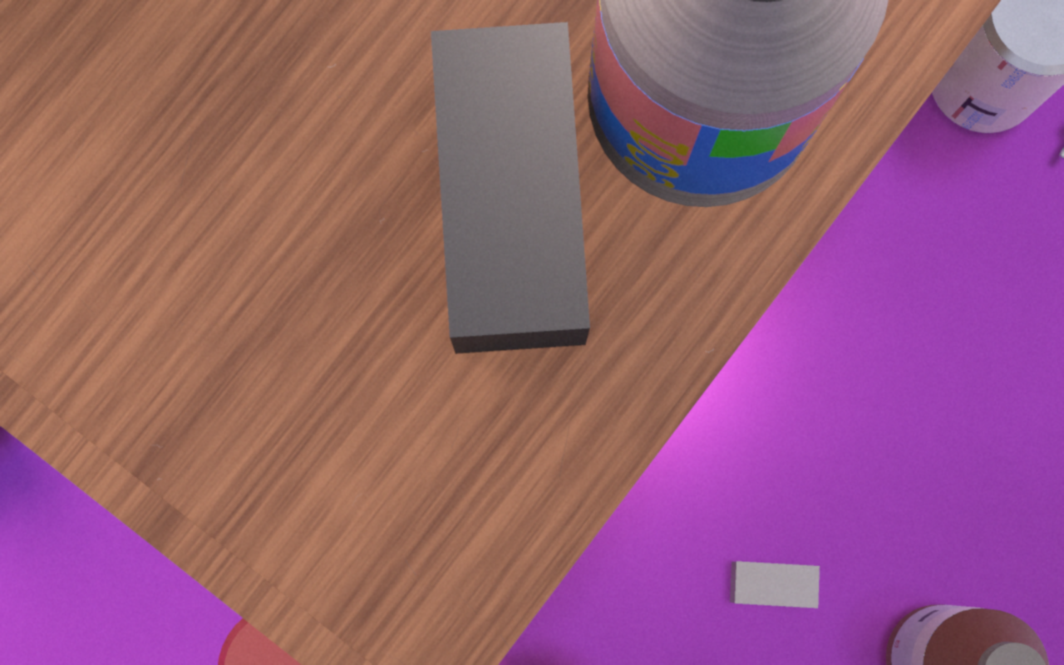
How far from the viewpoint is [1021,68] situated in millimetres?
852

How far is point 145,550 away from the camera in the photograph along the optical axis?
36.80 inches

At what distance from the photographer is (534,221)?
15.47 inches

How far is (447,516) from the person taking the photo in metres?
0.414

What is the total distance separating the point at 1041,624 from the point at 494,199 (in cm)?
64.1

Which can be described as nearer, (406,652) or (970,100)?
(406,652)

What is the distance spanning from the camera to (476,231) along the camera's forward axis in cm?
39.3

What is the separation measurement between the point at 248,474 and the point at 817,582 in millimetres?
554

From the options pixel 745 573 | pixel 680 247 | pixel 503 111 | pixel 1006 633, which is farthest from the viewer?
pixel 745 573

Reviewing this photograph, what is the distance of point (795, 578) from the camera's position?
91.0cm

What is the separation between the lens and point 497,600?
0.411 m

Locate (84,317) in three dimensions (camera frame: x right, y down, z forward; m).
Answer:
(-0.113, -0.004, 0.420)

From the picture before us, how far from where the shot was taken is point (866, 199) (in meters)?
0.964

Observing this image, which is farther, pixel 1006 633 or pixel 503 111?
pixel 1006 633

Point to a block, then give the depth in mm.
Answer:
[775, 584], 910 mm

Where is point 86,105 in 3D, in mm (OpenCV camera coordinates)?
(-114, -58, 428)

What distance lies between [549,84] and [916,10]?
10.4 cm

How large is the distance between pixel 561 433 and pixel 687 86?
113 millimetres
